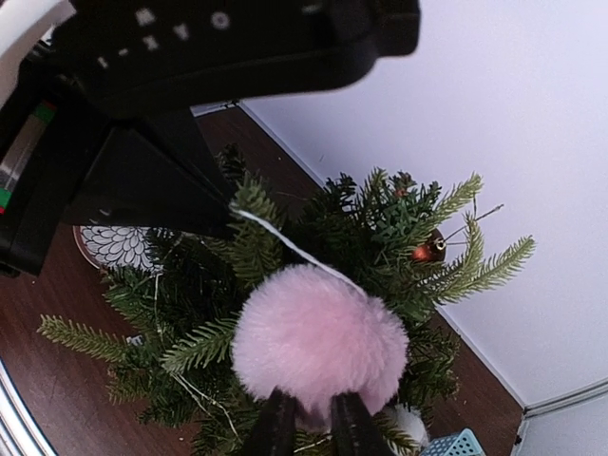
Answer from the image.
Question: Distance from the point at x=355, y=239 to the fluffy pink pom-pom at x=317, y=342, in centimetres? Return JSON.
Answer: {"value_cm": 8.1}

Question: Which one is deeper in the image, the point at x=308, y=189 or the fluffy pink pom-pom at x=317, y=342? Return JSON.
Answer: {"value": "point at x=308, y=189"}

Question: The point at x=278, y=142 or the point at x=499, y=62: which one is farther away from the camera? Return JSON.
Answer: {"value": "point at x=278, y=142"}

